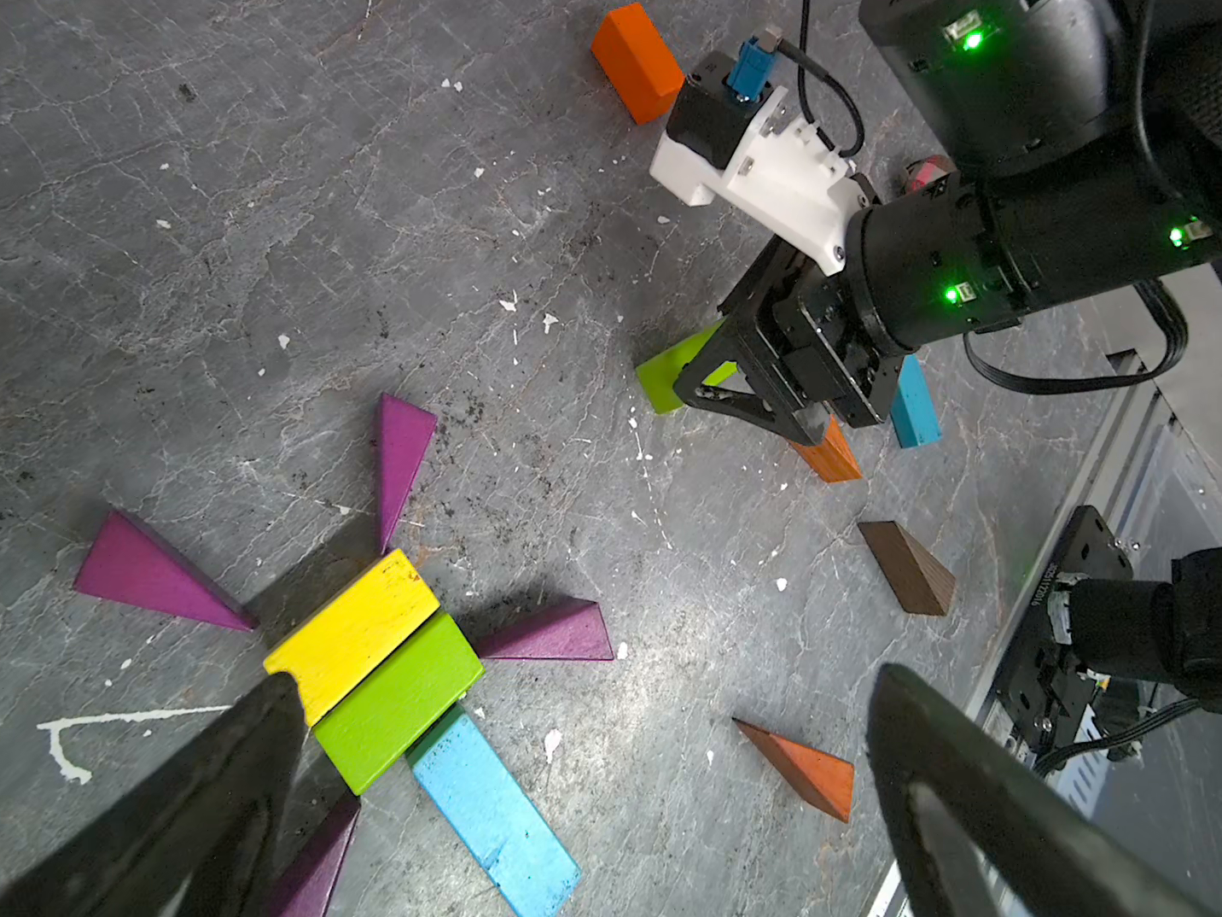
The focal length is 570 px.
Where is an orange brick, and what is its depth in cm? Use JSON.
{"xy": [637, 61], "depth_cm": 35.7}
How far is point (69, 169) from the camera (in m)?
0.242
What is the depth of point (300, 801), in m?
0.225
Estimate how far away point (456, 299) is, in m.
0.300
